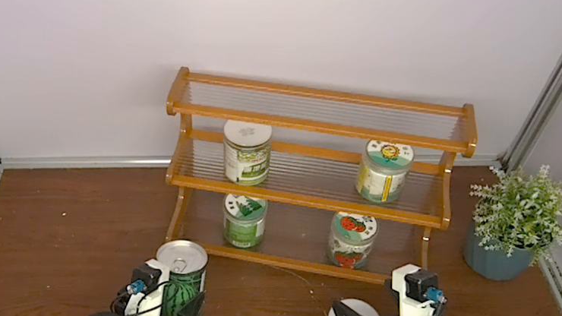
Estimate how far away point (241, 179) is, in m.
0.976
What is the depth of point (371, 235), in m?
0.979
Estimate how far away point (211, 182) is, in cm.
98.6
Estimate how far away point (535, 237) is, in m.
0.902
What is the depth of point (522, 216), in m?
0.915
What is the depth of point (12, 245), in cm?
110.2
